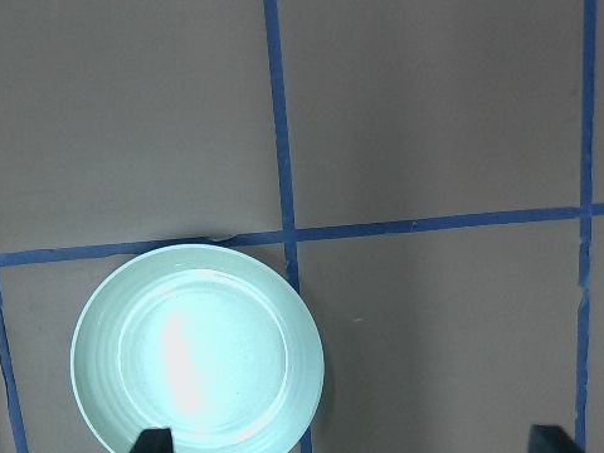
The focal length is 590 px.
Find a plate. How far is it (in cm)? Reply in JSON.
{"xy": [198, 345], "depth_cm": 48.0}
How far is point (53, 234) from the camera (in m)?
0.46
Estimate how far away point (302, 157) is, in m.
0.46
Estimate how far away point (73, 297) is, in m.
0.47
